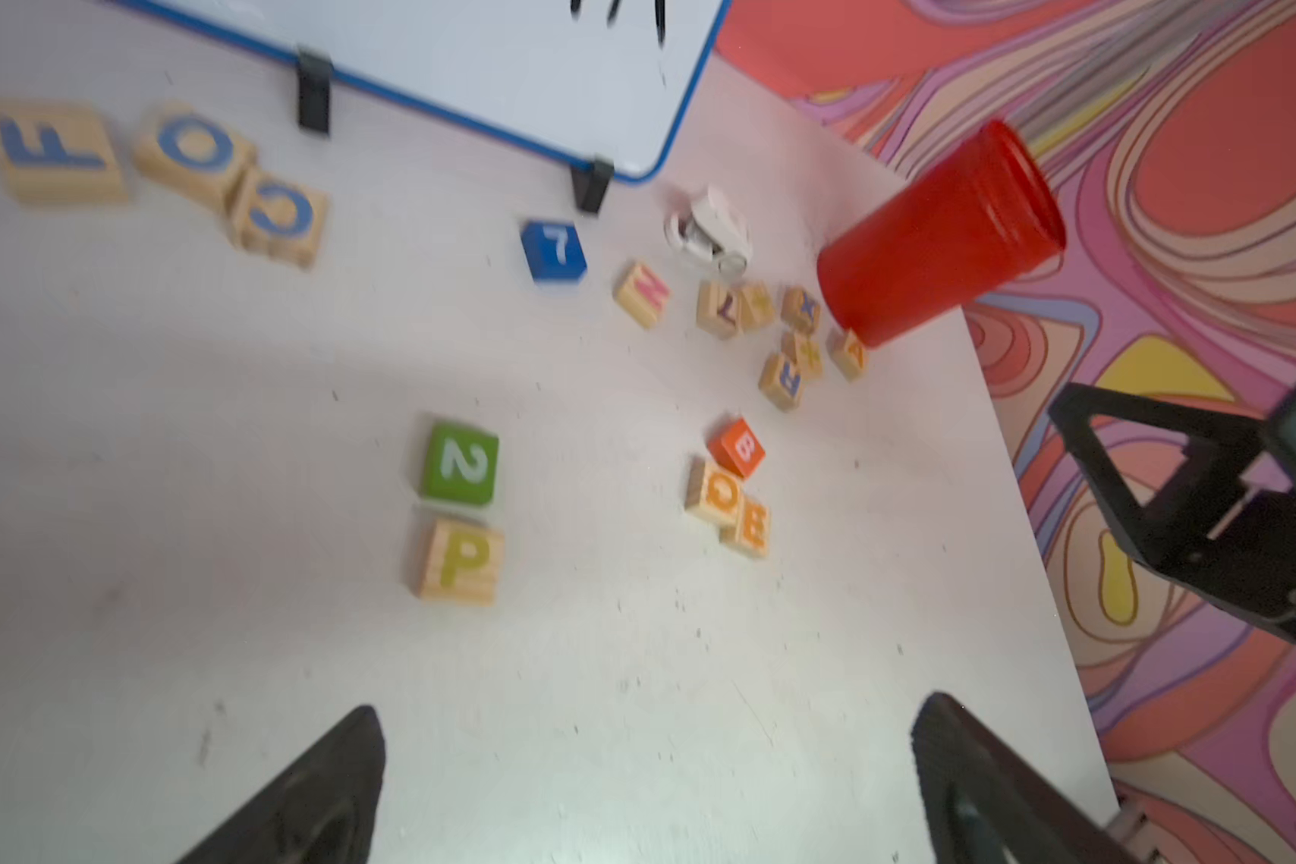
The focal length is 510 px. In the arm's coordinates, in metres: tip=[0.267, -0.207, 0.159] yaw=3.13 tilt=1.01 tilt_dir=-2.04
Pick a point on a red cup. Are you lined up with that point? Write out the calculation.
Red cup: at (972, 225)
Where the gripper would land, going straight down: (422, 705)
Gap right in the image ≈ 0.319 m
Gap up in the image ≈ 0.298 m
Image right, in the arm's axes = (cos(yaw), sin(yaw)) = (cos(3.13), sin(3.13)) = (-1.000, 0.012)
Image up, in the arm's axes = (-sin(yaw), cos(yaw)) = (-0.012, -1.000)
Move = gap right * image right + gap up * image up = 0.319 * (-1.000, 0.012) + 0.298 * (-0.012, -1.000) = (-0.323, -0.294) m
Target = tip + move = (0.267, -0.207) + (-0.323, -0.294) = (-0.056, -0.501) m
Distance to move = sqrt((-0.323)^2 + (-0.294)^2) = 0.437 m
Lined up (within 0.02 m)? 0.437 >= 0.02, so no
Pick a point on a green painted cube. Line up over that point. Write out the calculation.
Green painted cube: at (461, 447)
Where the gripper would land, going straight down: (422, 705)
Gap right in the image ≈ -0.001 m
Gap up in the image ≈ 0.098 m
Image right, in the arm's axes = (cos(yaw), sin(yaw)) = (cos(3.13), sin(3.13)) = (-1.000, 0.012)
Image up, in the arm's axes = (-sin(yaw), cos(yaw)) = (-0.012, -1.000)
Move = gap right * image right + gap up * image up = -0.001 * (-1.000, 0.012) + 0.098 * (-0.012, -1.000) = (0.000, -0.098) m
Target = tip + move = (0.267, -0.207) + (0.000, -0.098) = (0.267, -0.305) m
Distance to move = sqrt(0.000^2 + (-0.098)^2) = 0.098 m
Lined up already (within 0.02 m)? 0.098 >= 0.02, so no
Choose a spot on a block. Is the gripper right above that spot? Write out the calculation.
Block: at (51, 149)
Where the gripper would land, going straight down: (422, 705)
Gap right in the image ≈ -0.154 m
Gap up in the image ≈ 0.170 m
Image right, in the arm's axes = (cos(yaw), sin(yaw)) = (cos(3.13), sin(3.13)) = (-1.000, 0.012)
Image up, in the arm's axes = (-sin(yaw), cos(yaw)) = (-0.012, -1.000)
Move = gap right * image right + gap up * image up = -0.154 * (-1.000, 0.012) + 0.170 * (-0.012, -1.000) = (0.152, -0.172) m
Target = tip + move = (0.267, -0.207) + (0.152, -0.172) = (0.419, -0.379) m
Distance to move = sqrt(0.152^2 + (-0.172)^2) = 0.230 m
Lined up (within 0.02 m)? 0.230 >= 0.02, so no
